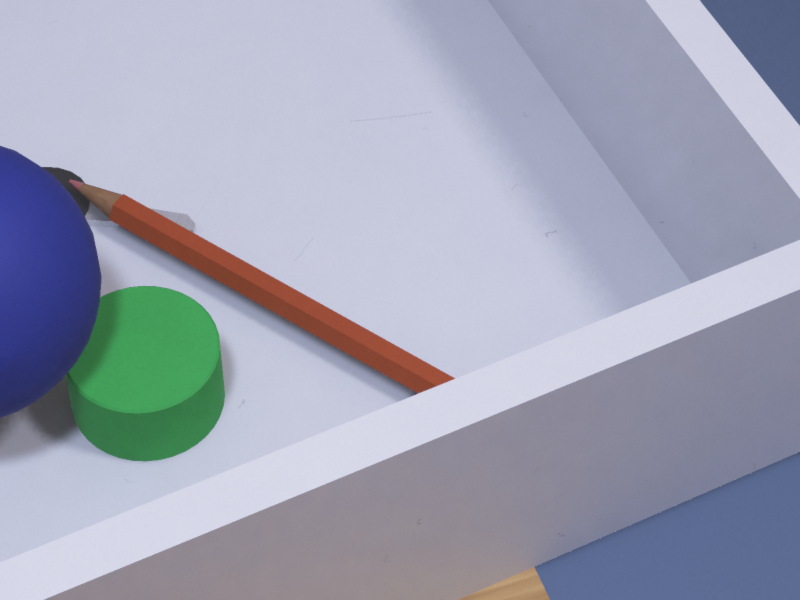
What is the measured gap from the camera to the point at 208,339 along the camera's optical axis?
1.838ft

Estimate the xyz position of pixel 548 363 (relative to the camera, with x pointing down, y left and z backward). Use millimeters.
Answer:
(14, -33, -495)

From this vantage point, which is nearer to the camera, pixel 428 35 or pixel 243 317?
pixel 243 317

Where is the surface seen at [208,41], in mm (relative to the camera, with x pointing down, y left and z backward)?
(-75, 55, -652)

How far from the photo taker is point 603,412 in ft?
1.669

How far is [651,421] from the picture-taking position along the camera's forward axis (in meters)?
0.523

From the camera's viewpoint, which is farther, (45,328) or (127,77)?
(127,77)

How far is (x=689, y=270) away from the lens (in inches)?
23.54

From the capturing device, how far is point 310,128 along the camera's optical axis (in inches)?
24.90

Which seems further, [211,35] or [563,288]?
[211,35]

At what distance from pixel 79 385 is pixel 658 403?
0.142 m

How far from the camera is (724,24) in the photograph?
0.663 meters

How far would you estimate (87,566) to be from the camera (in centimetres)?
46.4

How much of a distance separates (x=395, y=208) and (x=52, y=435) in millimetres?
114

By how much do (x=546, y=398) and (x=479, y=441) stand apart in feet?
0.057

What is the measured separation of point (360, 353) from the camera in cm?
57.5

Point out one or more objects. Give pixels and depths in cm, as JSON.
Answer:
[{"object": "cylinder", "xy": [148, 375], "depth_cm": 55.4}]

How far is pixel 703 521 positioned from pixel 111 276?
16.9 cm
